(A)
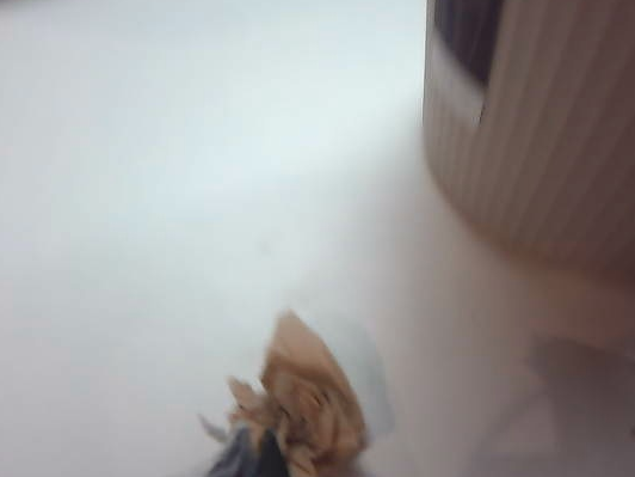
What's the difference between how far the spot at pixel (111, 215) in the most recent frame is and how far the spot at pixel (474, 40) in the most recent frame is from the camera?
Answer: Something like 11.3 centimetres.
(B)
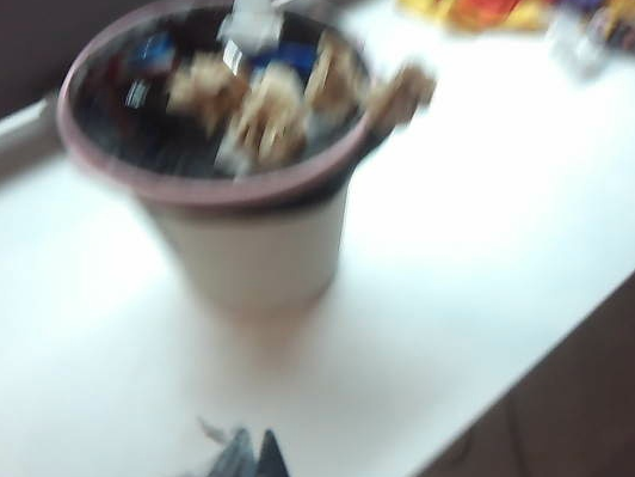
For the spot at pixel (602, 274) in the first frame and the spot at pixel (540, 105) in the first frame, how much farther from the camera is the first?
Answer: It's 7.6 centimetres farther away.
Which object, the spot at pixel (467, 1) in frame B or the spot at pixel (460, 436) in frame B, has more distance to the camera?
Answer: It would be the spot at pixel (467, 1) in frame B.
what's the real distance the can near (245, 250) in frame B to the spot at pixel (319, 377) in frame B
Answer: Looks like 18.0 centimetres.
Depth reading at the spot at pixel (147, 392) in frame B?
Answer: The camera is 55.5 centimetres from the spot at pixel (147, 392) in frame B.
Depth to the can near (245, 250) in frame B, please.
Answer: About 45.5 centimetres.
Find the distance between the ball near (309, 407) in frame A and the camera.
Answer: Its depth is about 22.5 centimetres.
